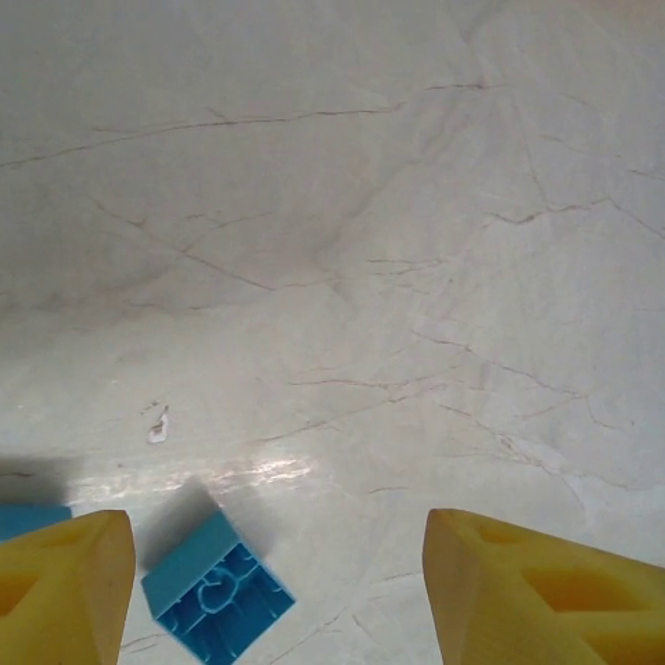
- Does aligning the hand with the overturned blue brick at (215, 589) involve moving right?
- nope
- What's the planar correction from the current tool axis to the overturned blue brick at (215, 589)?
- left: 0.018 m / down: 0.071 m
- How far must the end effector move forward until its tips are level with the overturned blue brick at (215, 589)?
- 0.047 m
